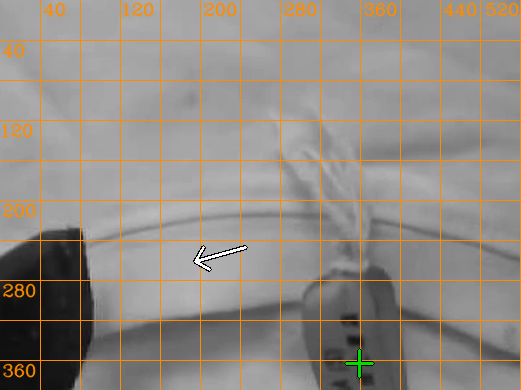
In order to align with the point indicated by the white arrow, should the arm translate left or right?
In the photo, the point indicated by the white arrow is found to the left of the gripper.
